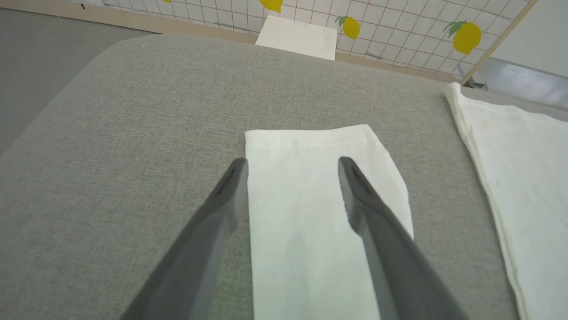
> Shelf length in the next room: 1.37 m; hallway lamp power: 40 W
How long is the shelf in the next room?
1.37 m
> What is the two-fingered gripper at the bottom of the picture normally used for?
It is used to grasp and move objects.
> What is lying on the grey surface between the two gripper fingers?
A piece of white cloth
> camera to point (x=80, y=214) distance pls
No need to be exact. Answer in a sentence.
Point (x=80, y=214) has a depth from the camera of 15 centimetres.
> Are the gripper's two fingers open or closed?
Open
